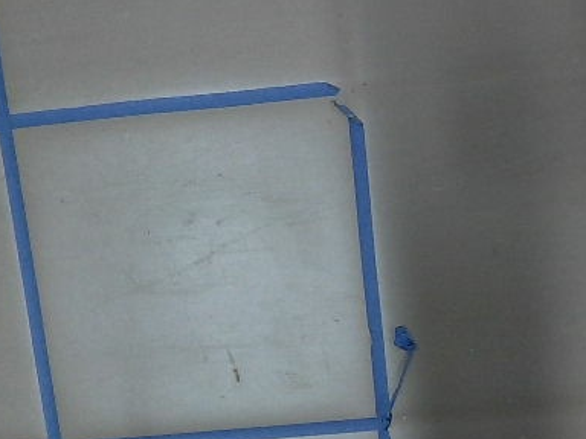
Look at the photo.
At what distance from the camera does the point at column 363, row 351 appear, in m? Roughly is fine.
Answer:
0.49 m
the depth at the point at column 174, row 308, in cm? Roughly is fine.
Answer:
50 cm
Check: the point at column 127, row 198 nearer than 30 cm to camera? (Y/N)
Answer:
N
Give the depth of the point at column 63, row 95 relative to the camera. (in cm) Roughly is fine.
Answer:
49 cm
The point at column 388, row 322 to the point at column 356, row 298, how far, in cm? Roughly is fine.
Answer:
3 cm
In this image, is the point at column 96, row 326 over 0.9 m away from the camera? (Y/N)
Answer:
N
